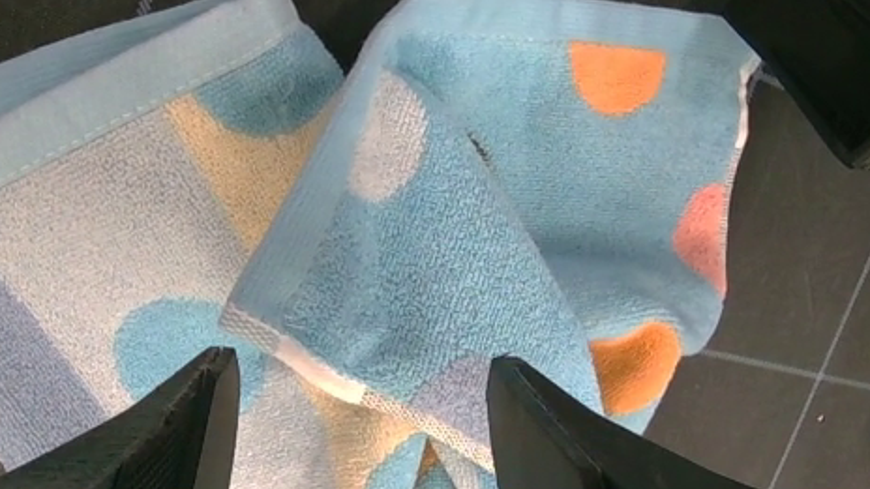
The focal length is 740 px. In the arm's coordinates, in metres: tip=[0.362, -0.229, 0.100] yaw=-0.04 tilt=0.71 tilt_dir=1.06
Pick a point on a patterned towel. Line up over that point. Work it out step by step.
Patterned towel: pixel (165, 184)
Where the gripper would land: (320, 330)
Error right in the image ~ -0.029 m
Error up in the image ~ 0.031 m
Image right, in the arm's axes = (cos(yaw), sin(yaw)) = (cos(-0.04), sin(-0.04)) = (0.999, -0.040)
Image up, in the arm's axes = (-sin(yaw), cos(yaw)) = (0.040, 0.999)
Move = error right * image right + error up * image up = -0.029 * (0.999, -0.040) + 0.031 * (0.040, 0.999) = (-0.028, 0.032) m
Target = tip + move = (0.362, -0.229) + (-0.028, 0.032) = (0.334, -0.197) m
Length of the move = sqrt((-0.028)**2 + 0.032**2) = 0.043 m
Lined up before the move (within 0.02 m)? 0.043 >= 0.02, so no
